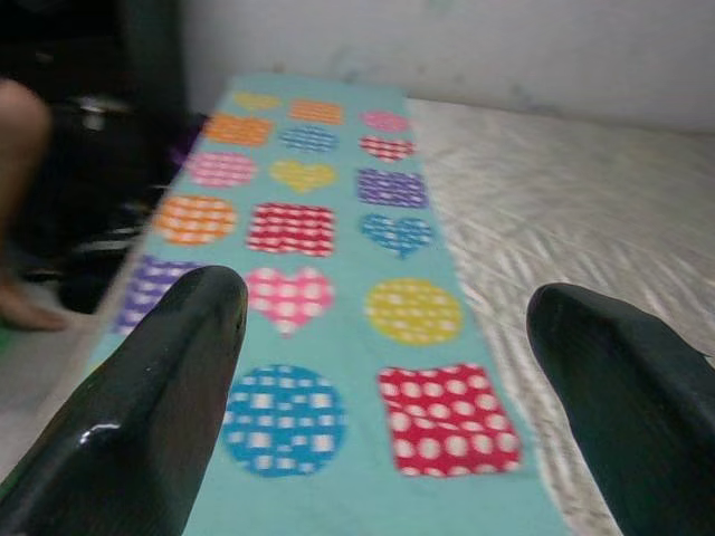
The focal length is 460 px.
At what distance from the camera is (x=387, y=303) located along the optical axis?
63.3 centimetres

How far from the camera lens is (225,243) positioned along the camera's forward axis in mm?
684

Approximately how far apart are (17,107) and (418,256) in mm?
724

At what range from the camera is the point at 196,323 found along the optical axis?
0.242ft

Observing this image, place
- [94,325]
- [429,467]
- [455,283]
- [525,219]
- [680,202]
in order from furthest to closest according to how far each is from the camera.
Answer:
[680,202] → [525,219] → [455,283] → [94,325] → [429,467]

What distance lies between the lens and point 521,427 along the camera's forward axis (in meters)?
0.501

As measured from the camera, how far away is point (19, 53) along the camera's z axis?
0.901 metres

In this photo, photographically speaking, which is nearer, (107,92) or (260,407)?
(260,407)

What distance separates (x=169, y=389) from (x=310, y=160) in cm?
90.3

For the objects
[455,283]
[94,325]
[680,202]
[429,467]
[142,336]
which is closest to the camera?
[142,336]

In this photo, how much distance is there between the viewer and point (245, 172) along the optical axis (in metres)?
0.851

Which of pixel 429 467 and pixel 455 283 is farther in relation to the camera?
pixel 455 283

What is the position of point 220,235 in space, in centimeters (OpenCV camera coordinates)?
(-22.1, -5.1, 70.0)

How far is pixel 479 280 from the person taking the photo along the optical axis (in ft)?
2.316

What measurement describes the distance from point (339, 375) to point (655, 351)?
477 mm

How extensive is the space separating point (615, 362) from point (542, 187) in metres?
1.009

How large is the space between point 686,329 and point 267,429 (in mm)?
624

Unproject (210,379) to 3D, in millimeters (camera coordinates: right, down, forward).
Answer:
(-27, 19, 78)

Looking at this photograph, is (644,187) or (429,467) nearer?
(429,467)

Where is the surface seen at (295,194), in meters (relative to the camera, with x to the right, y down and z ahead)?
(-0.123, -0.132, 0.820)

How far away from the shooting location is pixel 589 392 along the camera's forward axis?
3.13 inches

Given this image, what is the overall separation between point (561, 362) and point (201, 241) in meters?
0.657

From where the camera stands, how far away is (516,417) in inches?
20.09
